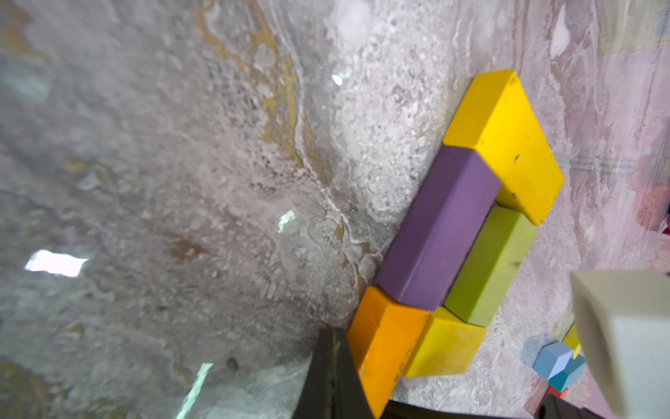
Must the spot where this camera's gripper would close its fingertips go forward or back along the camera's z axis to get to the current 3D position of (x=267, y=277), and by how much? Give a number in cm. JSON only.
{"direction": "back", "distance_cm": 1.9}

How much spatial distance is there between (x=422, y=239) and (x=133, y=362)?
0.312ft

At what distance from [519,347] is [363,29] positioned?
297 mm

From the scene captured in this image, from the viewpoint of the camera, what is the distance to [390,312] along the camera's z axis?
9.0 cm

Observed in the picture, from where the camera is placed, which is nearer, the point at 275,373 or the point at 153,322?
the point at 153,322

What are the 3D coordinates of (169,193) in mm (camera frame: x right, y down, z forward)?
(-39, -3, 57)

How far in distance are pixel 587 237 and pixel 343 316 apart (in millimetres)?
297

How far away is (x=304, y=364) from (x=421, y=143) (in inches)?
3.73

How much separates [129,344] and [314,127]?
2.92 inches

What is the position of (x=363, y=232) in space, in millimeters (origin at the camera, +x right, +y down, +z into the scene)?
(12, 10, 90)

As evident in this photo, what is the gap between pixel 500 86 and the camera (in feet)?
0.281

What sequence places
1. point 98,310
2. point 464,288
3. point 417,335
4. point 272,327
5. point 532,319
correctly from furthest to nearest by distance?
point 532,319 → point 464,288 → point 417,335 → point 272,327 → point 98,310

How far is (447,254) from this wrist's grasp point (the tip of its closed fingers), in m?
0.057

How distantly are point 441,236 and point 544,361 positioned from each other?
1.033 feet

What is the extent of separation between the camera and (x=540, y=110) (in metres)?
0.129

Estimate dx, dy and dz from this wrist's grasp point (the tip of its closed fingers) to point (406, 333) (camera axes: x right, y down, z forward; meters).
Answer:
(0.031, 0.000, 0.003)

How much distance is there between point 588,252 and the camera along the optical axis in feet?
0.851

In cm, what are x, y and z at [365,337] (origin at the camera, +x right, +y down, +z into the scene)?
(1.3, 4.8, 9.2)

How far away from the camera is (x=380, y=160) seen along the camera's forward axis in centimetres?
8.5

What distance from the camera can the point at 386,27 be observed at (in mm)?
72

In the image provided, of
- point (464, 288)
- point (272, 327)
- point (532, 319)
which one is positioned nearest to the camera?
point (272, 327)

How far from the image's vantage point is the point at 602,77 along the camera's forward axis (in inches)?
6.15

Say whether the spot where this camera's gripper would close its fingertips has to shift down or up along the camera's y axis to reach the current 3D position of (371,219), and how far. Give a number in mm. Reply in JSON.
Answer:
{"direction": "up", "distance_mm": 46}

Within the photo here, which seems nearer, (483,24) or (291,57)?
(291,57)

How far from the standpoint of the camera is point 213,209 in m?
0.063

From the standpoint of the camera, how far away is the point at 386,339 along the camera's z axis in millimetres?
93
